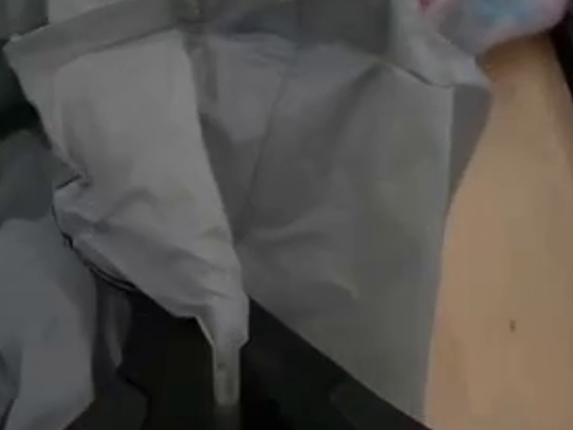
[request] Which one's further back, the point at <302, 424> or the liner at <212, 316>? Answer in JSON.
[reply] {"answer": "liner at <212, 316>"}
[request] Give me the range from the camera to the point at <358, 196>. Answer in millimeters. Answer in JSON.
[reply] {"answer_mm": 137}
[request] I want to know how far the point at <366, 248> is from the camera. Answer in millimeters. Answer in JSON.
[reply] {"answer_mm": 136}
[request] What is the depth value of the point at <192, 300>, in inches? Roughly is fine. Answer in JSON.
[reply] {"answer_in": 4}
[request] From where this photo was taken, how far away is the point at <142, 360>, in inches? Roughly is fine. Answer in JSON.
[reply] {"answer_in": 3}
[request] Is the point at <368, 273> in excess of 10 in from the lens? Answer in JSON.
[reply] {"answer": false}
